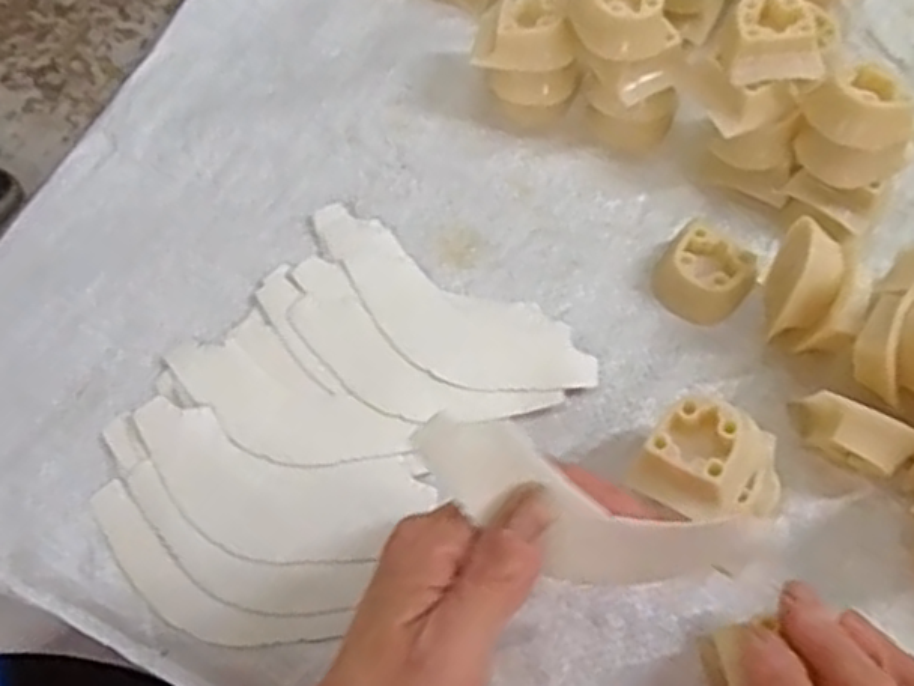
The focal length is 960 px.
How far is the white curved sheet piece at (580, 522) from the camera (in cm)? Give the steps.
Edges: (412, 437), (745, 562)
Real size ≈ 10.3 cm
Size in the image = √((745 - 412)² + (562 - 437)²) = 356 px
Distance = focal length × real size / size in the image = 960 × 10.3 / 356 = 27.8 cm
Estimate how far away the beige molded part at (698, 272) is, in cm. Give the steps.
Edges: (728, 238), (676, 315)
Real size ≈ 3.9 cm
Size in the image = √((728 - 676)² + (315 - 238)²) = 93 px
Distance = focal length × real size / size in the image = 960 × 3.9 / 93 = 40.3 cm
